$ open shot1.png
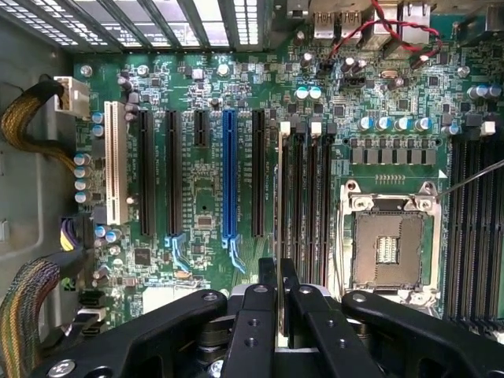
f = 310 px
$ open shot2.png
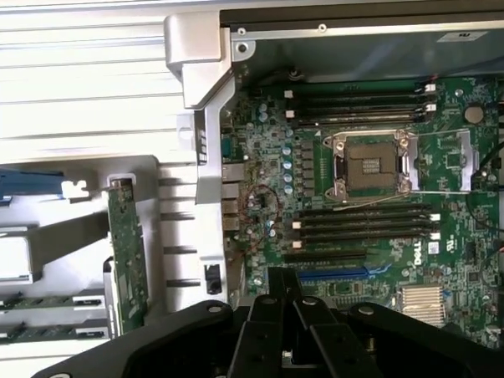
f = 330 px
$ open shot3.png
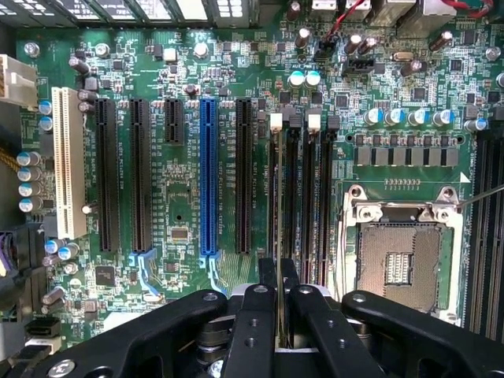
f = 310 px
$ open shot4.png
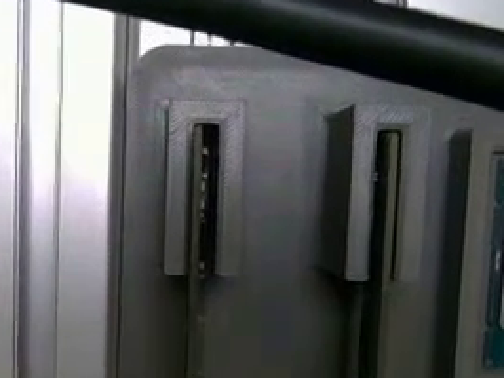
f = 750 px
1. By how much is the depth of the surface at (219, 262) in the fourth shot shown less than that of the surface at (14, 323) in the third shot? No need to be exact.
4 centimetres.
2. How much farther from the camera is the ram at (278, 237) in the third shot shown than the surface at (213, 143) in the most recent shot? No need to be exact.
4 centimetres.
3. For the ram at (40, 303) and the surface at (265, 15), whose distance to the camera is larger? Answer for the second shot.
The ram at (40, 303).
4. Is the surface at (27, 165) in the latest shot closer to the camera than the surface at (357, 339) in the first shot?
Nope.
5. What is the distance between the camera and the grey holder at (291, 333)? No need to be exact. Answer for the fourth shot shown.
17 centimetres.
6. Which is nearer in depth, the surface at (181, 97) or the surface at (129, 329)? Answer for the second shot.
The surface at (129, 329).
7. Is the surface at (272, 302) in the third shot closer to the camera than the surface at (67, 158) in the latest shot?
Yep.
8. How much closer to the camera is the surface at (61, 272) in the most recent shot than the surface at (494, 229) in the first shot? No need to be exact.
5 centimetres.
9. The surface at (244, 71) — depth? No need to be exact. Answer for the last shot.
17 centimetres.
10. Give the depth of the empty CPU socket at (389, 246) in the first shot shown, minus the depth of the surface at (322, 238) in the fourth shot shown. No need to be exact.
5 centimetres.
